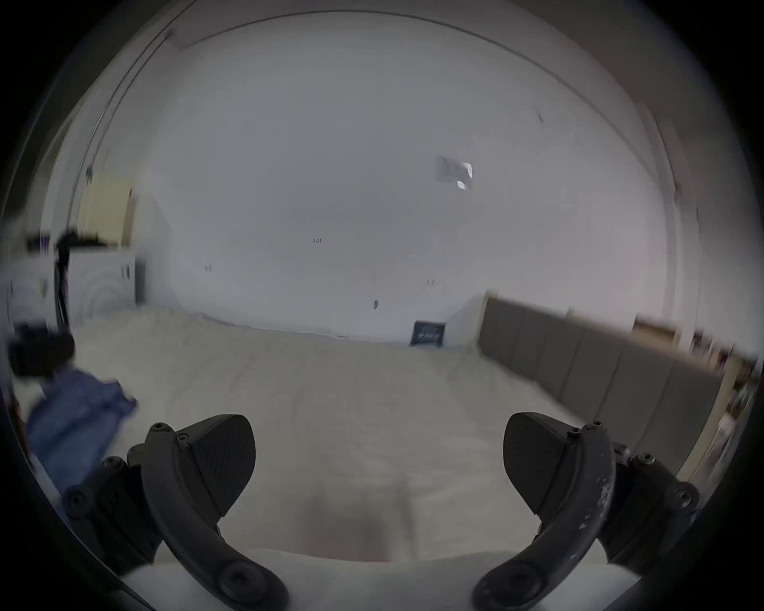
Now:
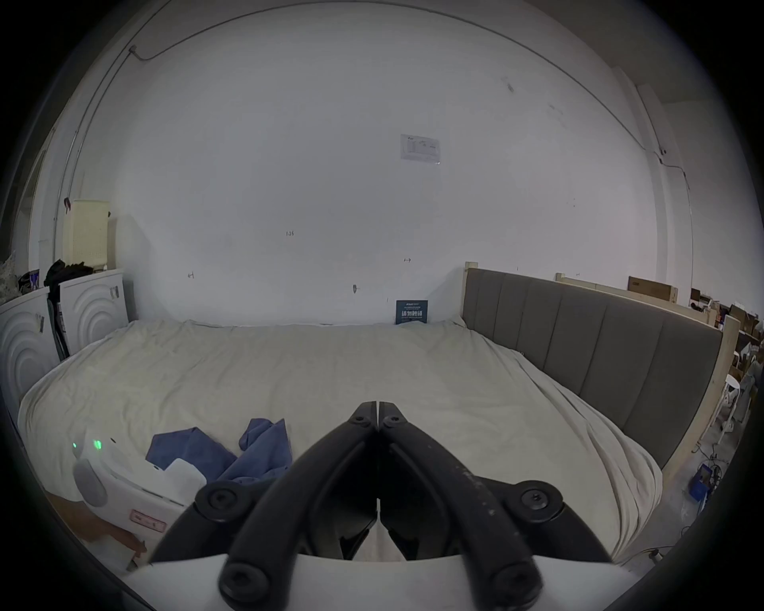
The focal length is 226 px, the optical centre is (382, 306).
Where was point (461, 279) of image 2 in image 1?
[480, 306]
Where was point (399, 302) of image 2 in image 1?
[417, 323]
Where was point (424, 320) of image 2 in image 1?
[439, 344]
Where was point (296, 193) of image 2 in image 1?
[328, 200]
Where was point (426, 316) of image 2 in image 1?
[442, 340]
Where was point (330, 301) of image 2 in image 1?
[348, 314]
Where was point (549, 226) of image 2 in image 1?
[566, 261]
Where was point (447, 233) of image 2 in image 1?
[470, 259]
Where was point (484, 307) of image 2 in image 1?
[502, 336]
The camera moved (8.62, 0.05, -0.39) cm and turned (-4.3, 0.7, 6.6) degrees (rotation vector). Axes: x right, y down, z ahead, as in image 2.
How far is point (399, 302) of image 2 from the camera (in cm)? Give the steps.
Same point in image 1: (417, 323)
Lens distortion: small
Corrected for the turn = (417, 323) rotated by (4.3, -0.7, -6.6) degrees = (415, 302)
Parallax in x = 415 - 399 = 16 px
Pixels from centre = 415 - 382 = 33 px
Depth = (focal length × move right - pixels from centre × move ahead) / parallax = (226 × 8.62 - 33 × (-0.39)) / 16 = (1948.12 - (-12.87)) / 16 = 1960.99 / 16 = 122.6 cm
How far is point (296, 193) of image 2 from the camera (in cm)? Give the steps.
Same point in image 1: (328, 200)
Lens distortion: too large to triangulate
Depth by eye ≈ 100.9 cm
